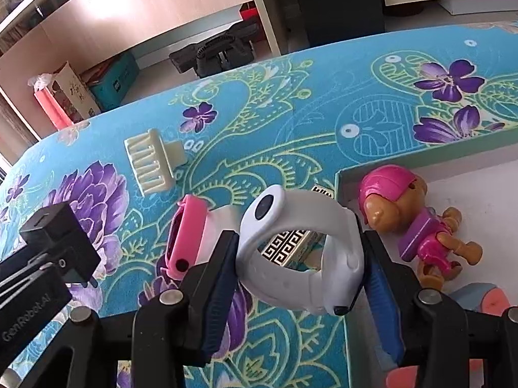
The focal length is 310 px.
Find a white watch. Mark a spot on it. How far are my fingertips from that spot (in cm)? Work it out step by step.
Where the fingertips would meet: at (299, 244), depth ~ 12.9 cm
White watch: at (330, 289), depth ~ 10.7 cm
Forward = object depth - fingertip depth = 10.7 - 12.9 = -2.2 cm
Right of the fingertips ~ 1.1 cm
Down from the fingertips ~ 1.1 cm
Total distance = sqrt(forward**2 + right**2 + down**2) = sqrt((-2.2)**2 + 1.1**2 + 1.1**2) = 2.7 cm
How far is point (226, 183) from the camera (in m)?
0.246
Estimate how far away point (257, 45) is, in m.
1.332
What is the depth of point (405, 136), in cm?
22.8
